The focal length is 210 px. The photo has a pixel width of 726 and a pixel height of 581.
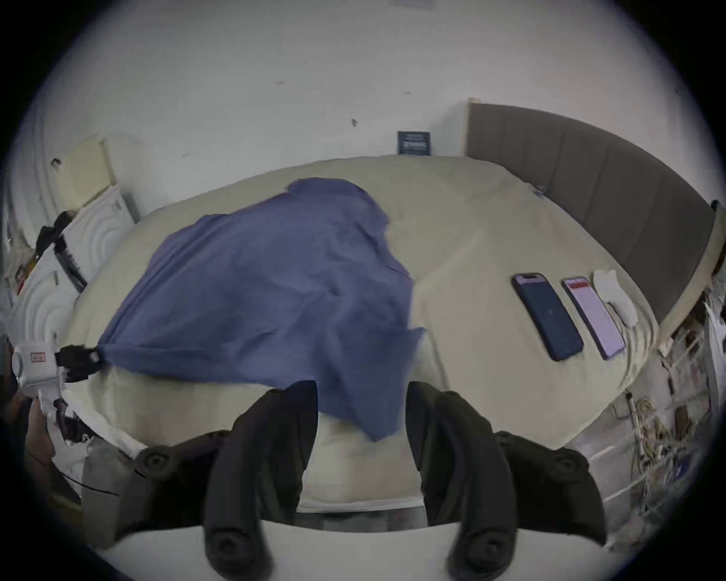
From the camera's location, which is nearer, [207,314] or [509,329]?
[509,329]

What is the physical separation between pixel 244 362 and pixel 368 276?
19.0 cm

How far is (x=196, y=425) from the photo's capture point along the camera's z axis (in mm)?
165

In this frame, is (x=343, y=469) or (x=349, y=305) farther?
(x=349, y=305)

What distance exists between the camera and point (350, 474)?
145mm

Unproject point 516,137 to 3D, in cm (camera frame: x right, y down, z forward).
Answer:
(54.6, -54.7, 50.0)

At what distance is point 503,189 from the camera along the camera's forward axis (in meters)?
0.482

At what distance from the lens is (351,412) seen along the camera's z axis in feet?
0.575

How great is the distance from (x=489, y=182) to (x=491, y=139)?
36.7cm

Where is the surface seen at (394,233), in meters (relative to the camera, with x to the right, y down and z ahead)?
(0.057, -0.102, 0.372)

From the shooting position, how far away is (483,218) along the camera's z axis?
39.2cm

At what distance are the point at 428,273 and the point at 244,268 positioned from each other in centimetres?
29.7

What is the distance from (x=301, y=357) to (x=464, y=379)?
0.572 ft

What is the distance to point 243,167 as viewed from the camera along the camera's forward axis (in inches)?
36.46

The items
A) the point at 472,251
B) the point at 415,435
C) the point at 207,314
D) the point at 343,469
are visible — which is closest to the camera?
the point at 415,435

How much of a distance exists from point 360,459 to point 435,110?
4.307ft

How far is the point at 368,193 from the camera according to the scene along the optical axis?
0.505 m

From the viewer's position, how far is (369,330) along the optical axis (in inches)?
9.25

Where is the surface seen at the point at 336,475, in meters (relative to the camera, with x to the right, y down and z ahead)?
(-0.023, 0.164, 0.144)

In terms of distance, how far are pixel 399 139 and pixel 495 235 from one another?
893 mm

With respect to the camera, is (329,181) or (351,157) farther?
(351,157)

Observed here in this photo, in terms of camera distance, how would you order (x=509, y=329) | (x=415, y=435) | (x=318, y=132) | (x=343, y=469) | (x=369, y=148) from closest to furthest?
(x=415, y=435) < (x=343, y=469) < (x=509, y=329) < (x=318, y=132) < (x=369, y=148)

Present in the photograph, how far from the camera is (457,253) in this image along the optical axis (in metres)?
0.326
